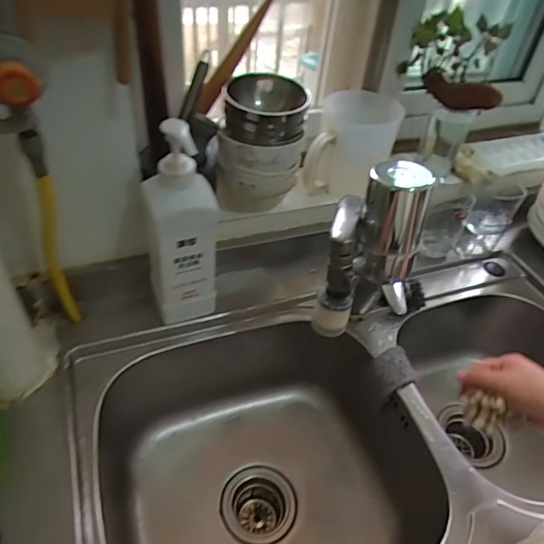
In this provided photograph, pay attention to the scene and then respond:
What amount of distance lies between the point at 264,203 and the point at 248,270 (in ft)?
0.39

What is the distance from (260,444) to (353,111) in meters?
0.57

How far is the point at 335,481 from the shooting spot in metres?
0.70

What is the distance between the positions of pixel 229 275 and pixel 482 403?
1.376 ft

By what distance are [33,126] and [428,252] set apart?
640 millimetres

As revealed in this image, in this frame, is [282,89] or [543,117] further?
[543,117]

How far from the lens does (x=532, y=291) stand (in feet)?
2.56

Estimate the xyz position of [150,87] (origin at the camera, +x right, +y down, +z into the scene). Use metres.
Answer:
(-0.167, -0.252, 0.629)

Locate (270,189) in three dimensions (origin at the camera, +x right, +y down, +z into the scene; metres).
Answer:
(-0.002, -0.123, 0.683)

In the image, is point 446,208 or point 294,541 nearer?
point 294,541

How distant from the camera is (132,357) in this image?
65.8 centimetres

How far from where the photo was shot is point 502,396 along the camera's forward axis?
1.621 ft

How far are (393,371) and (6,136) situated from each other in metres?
0.54

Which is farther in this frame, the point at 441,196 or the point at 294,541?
the point at 441,196

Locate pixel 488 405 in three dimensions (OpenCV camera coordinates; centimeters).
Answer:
(23.3, 14.4, 49.5)

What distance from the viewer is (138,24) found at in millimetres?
586

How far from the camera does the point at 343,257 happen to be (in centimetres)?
45.4

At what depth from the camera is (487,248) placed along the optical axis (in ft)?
2.67

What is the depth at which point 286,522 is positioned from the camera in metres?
0.67

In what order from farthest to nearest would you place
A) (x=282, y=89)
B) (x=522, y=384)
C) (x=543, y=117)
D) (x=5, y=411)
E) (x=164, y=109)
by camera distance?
(x=543, y=117), (x=282, y=89), (x=164, y=109), (x=5, y=411), (x=522, y=384)

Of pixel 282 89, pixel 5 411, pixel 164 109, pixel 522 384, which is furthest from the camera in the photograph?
pixel 282 89

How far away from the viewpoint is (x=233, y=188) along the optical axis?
27.55 inches

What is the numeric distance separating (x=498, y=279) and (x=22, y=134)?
735 millimetres
